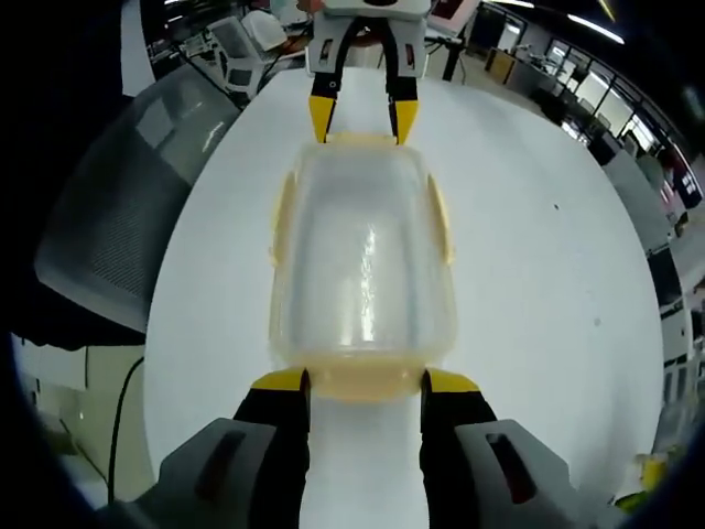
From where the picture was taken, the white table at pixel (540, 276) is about 235 mm away.
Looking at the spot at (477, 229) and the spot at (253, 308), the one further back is the spot at (477, 229).
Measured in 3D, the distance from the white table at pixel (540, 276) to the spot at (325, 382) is 279 mm.
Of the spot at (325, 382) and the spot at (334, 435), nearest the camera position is the spot at (325, 382).
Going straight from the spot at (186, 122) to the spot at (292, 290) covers 388 mm.
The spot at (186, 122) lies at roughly 269 mm from the camera.
